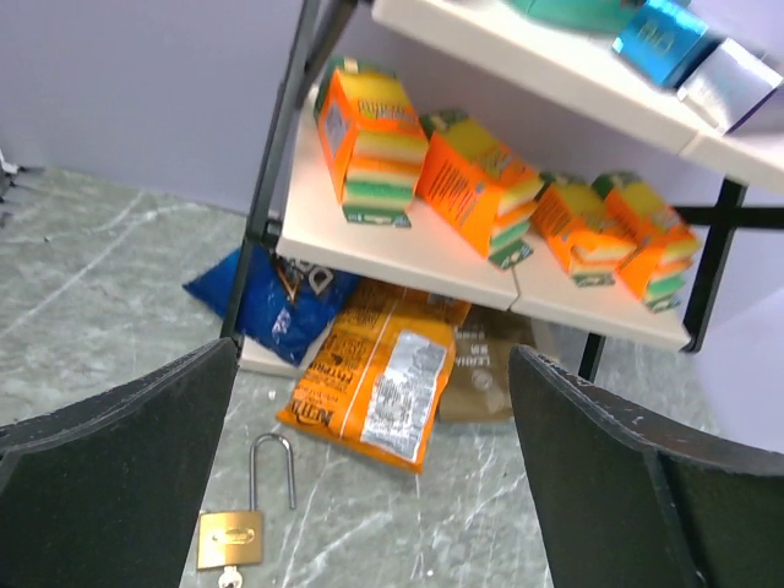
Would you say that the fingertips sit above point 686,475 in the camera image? yes
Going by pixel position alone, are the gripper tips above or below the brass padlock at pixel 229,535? above
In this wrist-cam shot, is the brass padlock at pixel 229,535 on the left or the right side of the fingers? left
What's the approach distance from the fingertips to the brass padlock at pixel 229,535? 2.8cm
